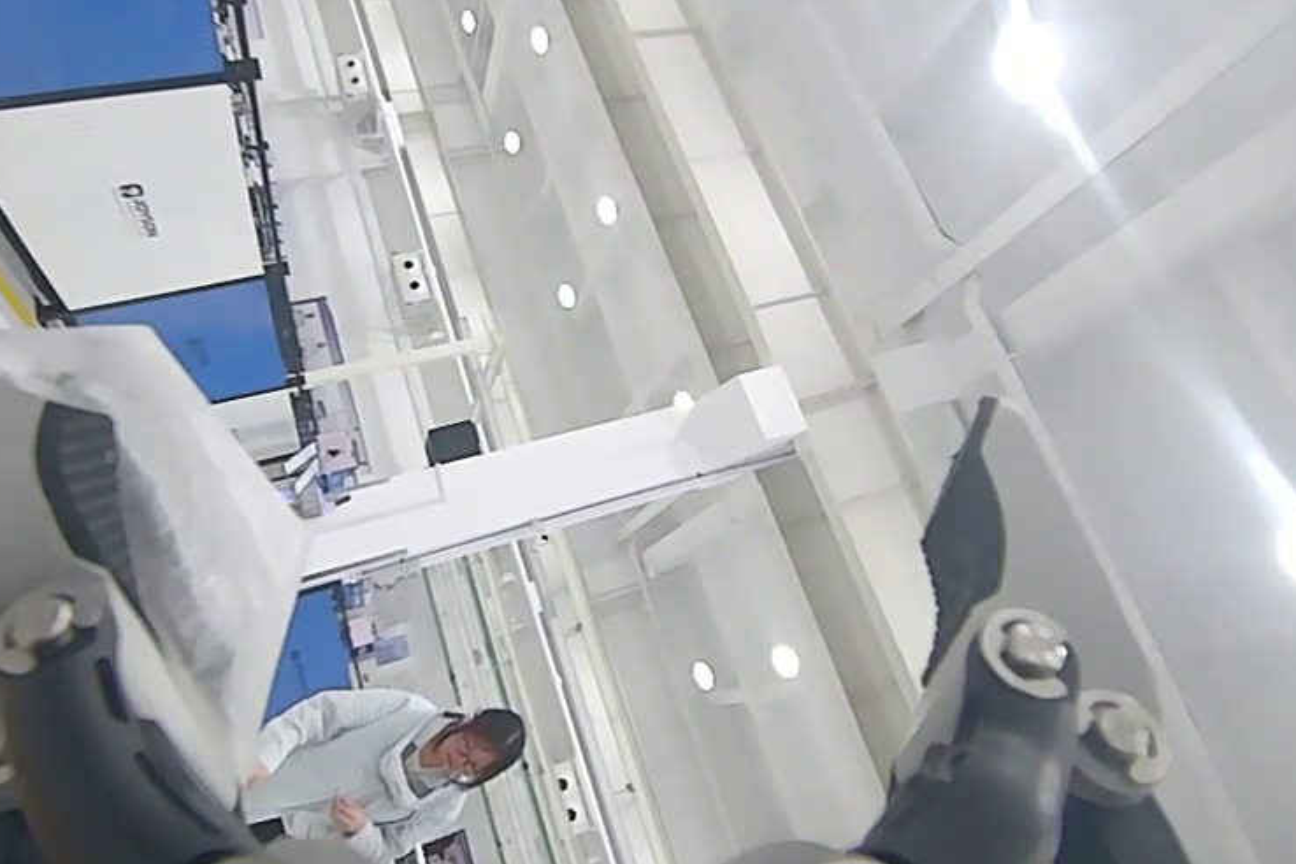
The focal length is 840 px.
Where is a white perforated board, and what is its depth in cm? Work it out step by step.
Position in the image: (123, 197)
Edge pixels: (6, 215), (245, 173)
Apparent size = sqrt((245 - 6)**2 + (215 - 173)**2) = 243 px
Real size ~ 88.1 cm
Distance = focal length * real size / apparent size = 840 * 88.1 / 243 = 304.5 cm
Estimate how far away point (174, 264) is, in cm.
361.9
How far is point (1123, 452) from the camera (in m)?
4.51
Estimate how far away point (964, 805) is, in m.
0.07
